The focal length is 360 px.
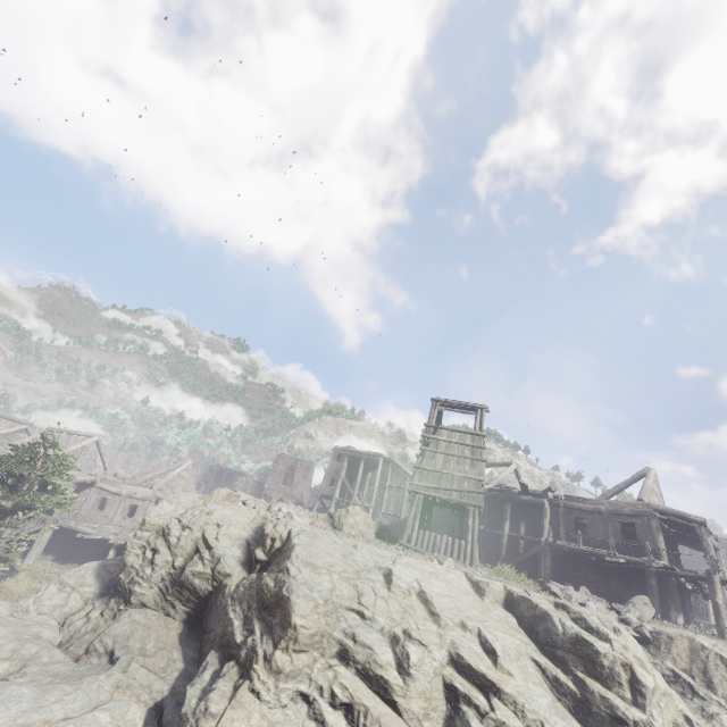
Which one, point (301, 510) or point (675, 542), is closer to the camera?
point (301, 510)

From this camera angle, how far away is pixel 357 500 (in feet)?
127

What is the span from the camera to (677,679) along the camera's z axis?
1076 centimetres

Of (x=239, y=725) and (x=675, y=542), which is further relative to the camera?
(x=675, y=542)

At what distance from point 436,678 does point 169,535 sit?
10401mm

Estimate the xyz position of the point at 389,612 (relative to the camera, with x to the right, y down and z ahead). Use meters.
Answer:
(0.72, 7.01, 10.22)

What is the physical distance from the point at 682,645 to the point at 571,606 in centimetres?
356

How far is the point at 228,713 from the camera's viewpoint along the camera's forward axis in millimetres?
8055

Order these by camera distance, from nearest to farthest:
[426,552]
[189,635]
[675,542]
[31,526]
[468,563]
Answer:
1. [189,635]
2. [468,563]
3. [426,552]
4. [675,542]
5. [31,526]

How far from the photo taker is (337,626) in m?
9.69

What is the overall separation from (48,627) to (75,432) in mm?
27123

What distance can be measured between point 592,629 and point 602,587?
1224 cm

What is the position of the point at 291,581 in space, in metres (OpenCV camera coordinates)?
(-2.00, 6.02, 10.06)

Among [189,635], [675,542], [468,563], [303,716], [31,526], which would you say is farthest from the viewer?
[31,526]

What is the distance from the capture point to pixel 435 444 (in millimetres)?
20281

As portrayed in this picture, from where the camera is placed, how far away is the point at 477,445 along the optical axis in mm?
19672

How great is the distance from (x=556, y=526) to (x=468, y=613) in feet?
50.5

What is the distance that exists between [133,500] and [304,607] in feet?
79.7

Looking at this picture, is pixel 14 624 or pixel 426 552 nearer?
pixel 14 624

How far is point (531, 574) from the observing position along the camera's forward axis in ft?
73.2

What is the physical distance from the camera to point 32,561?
23.4 metres

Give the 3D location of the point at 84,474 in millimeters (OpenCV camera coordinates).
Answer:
(-21158, 8403, 27578)

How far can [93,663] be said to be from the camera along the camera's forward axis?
10.7 metres
